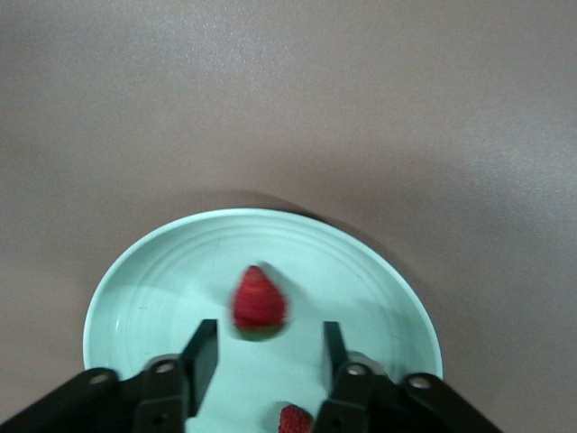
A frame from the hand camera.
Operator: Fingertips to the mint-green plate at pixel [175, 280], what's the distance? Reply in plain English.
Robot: The separation between the fingertips and the mint-green plate at pixel [175, 280] measures 74 millimeters.
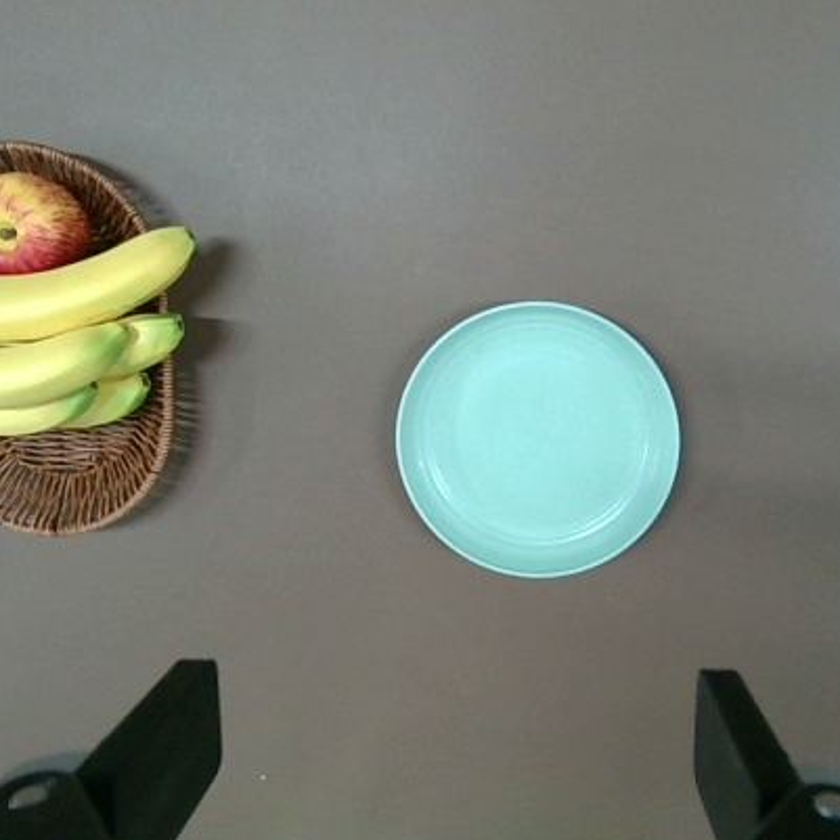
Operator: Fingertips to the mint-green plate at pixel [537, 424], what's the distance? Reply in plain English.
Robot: The separation between the fingertips and the mint-green plate at pixel [537, 424] measures 429 millimeters.
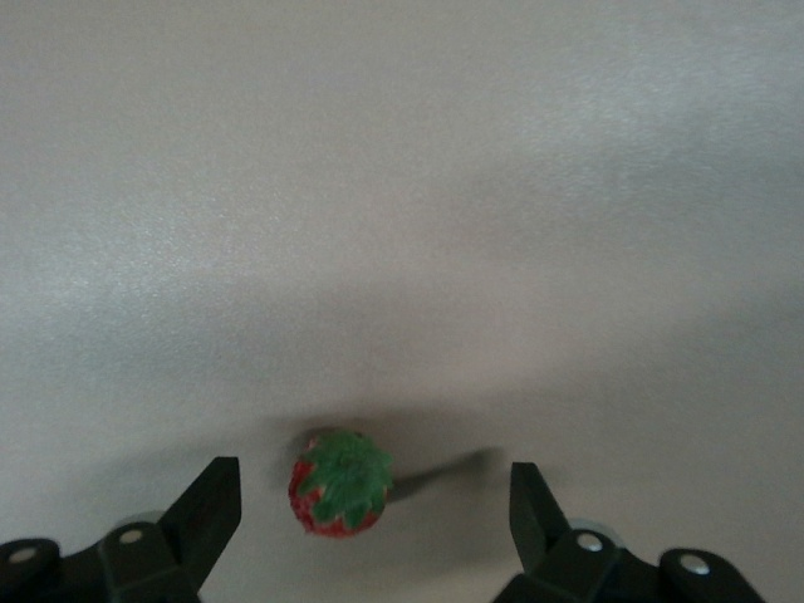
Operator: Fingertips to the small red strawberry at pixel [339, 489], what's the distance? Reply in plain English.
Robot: The separation between the fingertips and the small red strawberry at pixel [339, 489] measures 27 millimeters.
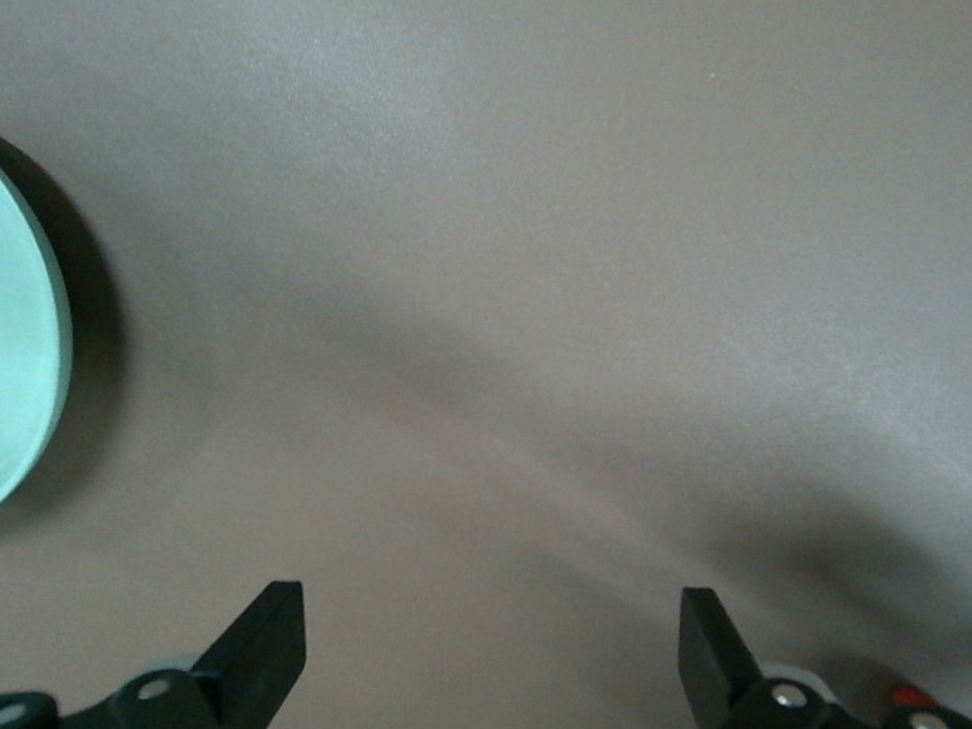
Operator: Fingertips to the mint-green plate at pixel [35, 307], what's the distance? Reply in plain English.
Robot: The separation between the fingertips and the mint-green plate at pixel [35, 307] measures 248 millimeters.
